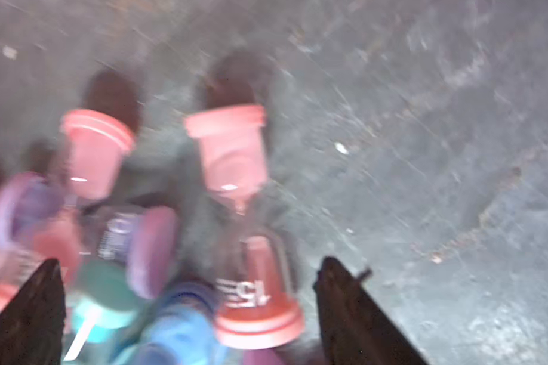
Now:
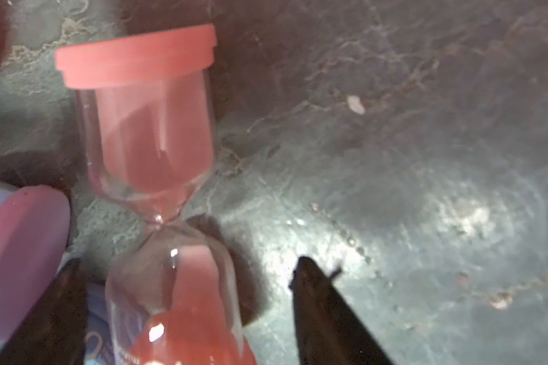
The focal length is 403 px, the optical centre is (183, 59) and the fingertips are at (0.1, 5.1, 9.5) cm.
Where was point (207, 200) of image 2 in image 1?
[263, 212]
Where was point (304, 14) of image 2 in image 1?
[309, 101]
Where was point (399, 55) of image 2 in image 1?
[360, 120]
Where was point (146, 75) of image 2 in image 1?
[236, 127]
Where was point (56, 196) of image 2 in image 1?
[173, 212]
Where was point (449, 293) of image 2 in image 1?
[408, 257]
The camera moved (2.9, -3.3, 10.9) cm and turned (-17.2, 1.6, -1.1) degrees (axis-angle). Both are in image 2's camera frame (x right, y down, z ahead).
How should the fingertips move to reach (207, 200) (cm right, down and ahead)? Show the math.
Same point in image 1: (263, 212)
Lens distortion: small
Without the rotation = (263, 212) rotated by (17.2, -1.6, 1.1) degrees = (245, 85)
Disparity in y = 85 - 200 = -115 px
Pixels from centre = 85 - 59 = 26 px
Depth = (focal length * move down - pixels from centre * move ahead) / disparity = (403 * (-3.3) - 26 * 10.9) / (-115) = (-1329.9 - 283.4) / (-115) = -1613.3 / (-115) = 14.0 cm
Right of the camera ≈ 0.8 cm
Down from the camera ≈ 4.6 cm
Offset = (right, down, depth) - fingertips = (0.8, 4.6, 14.0) - (0.1, 5.1, 9.5) = (0.7, -0.5, 4.5) cm
Between the fingers? no
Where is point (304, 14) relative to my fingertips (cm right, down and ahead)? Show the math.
Same point in image 1: (309, 101)
Lens distortion: small, but non-square pixels can throw off triangulation
Estimated depth ≈ 12.0 cm
Right of the camera = (x - centre x) * depth / focal length = (304 - 183) * 12.0 / 403 = 3.6 cm
Down from the camera = (y - centre y) * depth / focal length = (14 - 59) * 12.0 / 403 = -1.3 cm
Offset = (right, down, depth) - fingertips = (3.6, -1.3, 12.0) - (0.1, 5.1, 9.5) = (3.5, -6.4, 2.5) cm
Between the fingers? no
